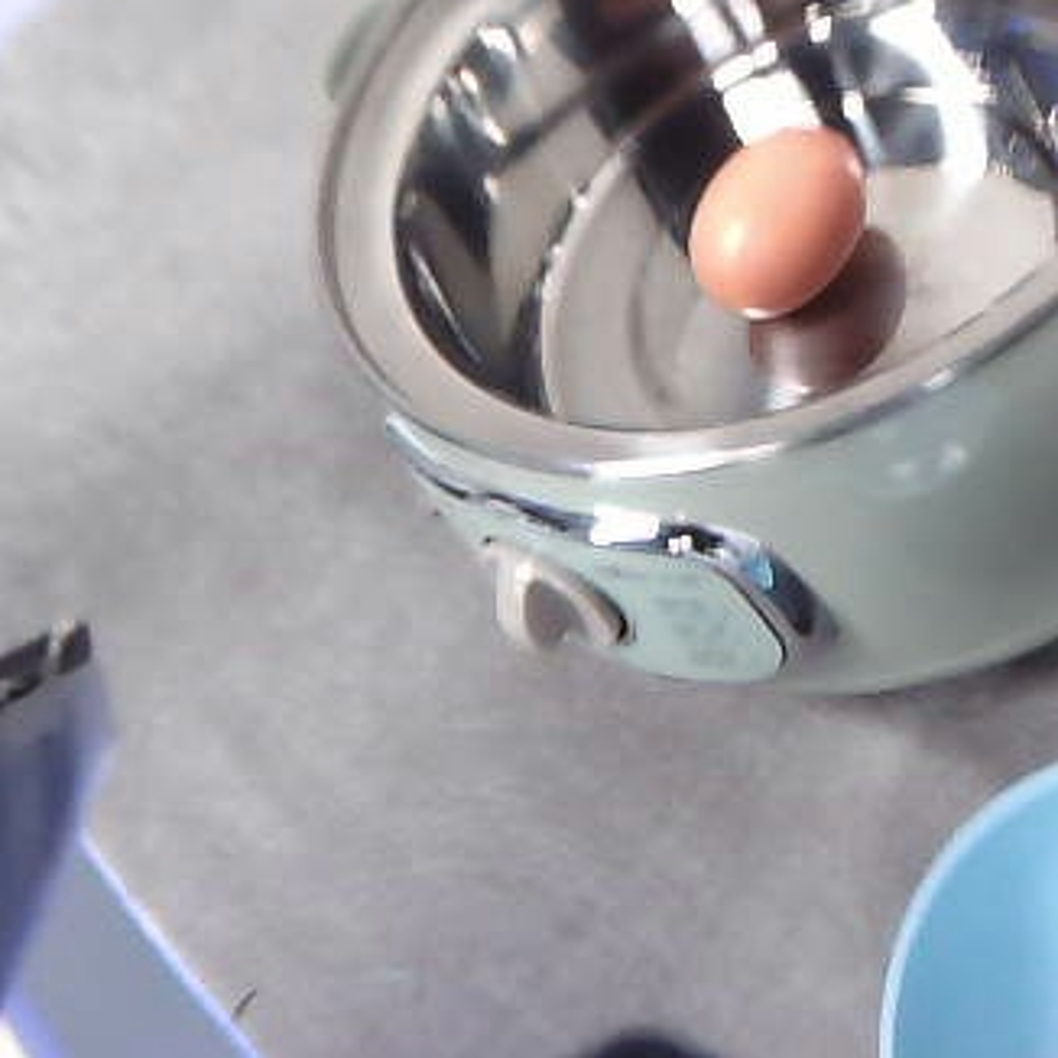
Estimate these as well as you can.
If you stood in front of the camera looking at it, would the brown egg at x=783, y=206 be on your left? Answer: yes
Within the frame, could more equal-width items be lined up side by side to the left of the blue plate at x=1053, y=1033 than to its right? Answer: yes
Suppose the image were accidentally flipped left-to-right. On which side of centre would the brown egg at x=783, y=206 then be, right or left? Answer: left
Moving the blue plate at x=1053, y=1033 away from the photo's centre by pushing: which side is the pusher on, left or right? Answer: left
